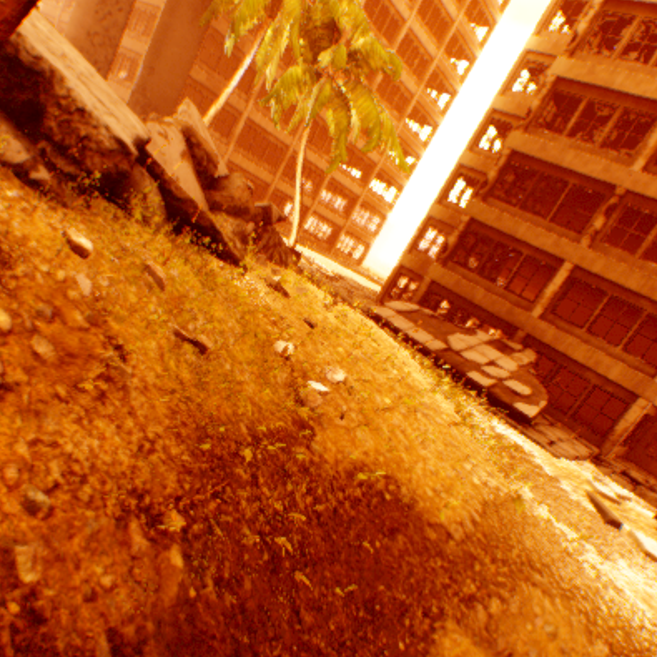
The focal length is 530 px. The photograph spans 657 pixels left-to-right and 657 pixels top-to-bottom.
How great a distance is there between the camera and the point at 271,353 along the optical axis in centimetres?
768

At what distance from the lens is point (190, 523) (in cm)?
474

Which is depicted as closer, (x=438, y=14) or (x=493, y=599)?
(x=493, y=599)

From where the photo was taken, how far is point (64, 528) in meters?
3.64

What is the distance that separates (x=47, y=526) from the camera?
3.53m

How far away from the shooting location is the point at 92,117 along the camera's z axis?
5760mm

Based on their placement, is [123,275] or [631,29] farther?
[631,29]

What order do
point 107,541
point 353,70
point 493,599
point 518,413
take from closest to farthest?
point 107,541 → point 493,599 → point 518,413 → point 353,70

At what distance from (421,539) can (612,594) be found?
14.3 feet

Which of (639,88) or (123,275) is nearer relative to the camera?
(123,275)

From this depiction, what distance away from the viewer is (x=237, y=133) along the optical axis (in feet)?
125

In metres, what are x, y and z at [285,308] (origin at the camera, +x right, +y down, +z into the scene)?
(-0.77, -0.28, 9.25)

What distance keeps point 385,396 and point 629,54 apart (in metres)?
24.1

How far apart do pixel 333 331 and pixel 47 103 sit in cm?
585

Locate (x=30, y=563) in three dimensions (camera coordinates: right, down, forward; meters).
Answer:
(-2.00, 1.58, 3.27)

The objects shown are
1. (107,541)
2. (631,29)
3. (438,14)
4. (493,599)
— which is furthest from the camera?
(438,14)

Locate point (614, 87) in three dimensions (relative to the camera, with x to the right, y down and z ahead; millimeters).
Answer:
(10509, -8690, 21962)

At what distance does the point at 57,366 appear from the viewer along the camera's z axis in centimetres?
430

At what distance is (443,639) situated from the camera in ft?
22.7

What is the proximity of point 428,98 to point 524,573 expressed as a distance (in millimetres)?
48105

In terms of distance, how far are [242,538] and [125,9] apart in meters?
20.2

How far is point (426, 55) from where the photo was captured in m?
47.5

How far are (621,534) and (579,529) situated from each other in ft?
6.12
